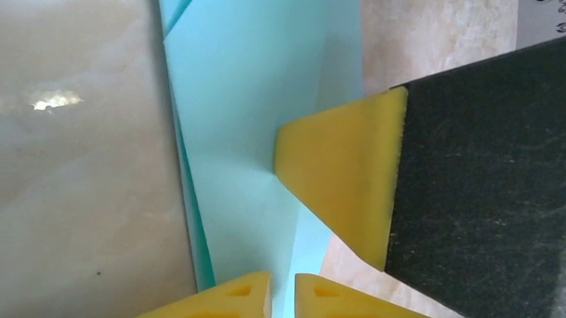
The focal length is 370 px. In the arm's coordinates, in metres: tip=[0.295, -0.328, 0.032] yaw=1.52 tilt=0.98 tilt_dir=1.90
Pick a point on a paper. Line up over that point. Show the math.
Paper: pixel (263, 42)
Where the gripper would land: (238, 273)
Gap right in the image ≈ 0.010 m
Gap up in the image ≈ 0.064 m
Image right, in the arm's axes = (cos(yaw), sin(yaw)) = (cos(1.52), sin(1.52)) = (0.051, 0.999)
Image up, in the arm's axes = (-sin(yaw), cos(yaw)) = (-0.999, 0.051)
Move = gap right * image right + gap up * image up = 0.010 * (0.051, 0.999) + 0.064 * (-0.999, 0.051) = (-0.063, 0.013) m
Target = tip + move = (0.295, -0.328) + (-0.063, 0.013) = (0.232, -0.315) m
Distance to move = sqrt((-0.063)^2 + 0.013^2) = 0.064 m
Lined up to begin with (within 0.02 m)? 0.064 >= 0.02, so no
